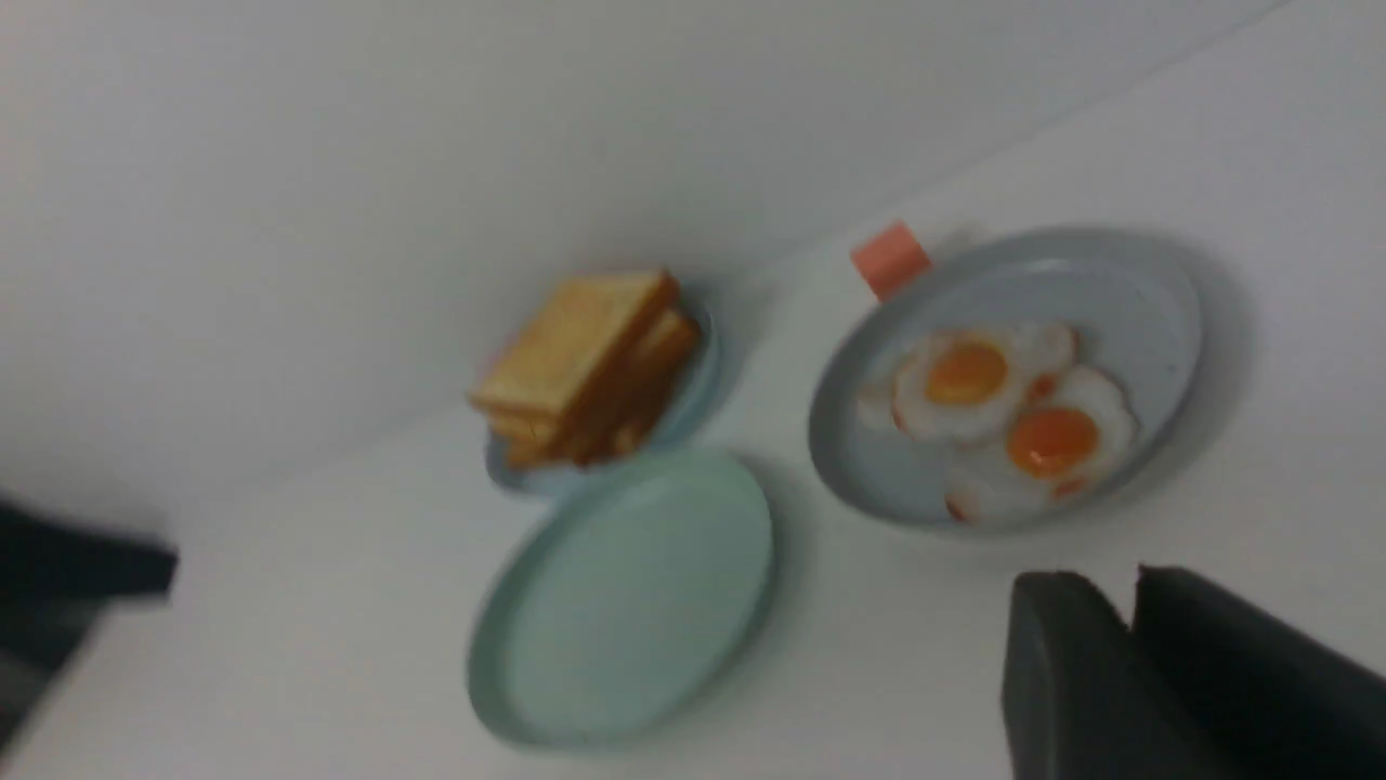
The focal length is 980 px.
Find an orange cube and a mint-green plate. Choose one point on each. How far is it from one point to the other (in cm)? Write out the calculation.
Orange cube: at (889, 257), depth ≈ 53.4 cm
Mint-green plate: at (624, 596), depth ≈ 52.3 cm
Gap across the image ≈ 23.2 cm
Depth gap = 53.4 − 52.3 = 1.1 cm
Distance = √(gap across the image² + depth gap²) = √(23.2² + 1.1²) = 23.2 cm
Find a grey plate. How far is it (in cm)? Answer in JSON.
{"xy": [1148, 314], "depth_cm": 44.5}
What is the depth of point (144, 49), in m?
0.596
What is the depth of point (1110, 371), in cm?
43.9
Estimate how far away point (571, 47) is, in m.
0.577
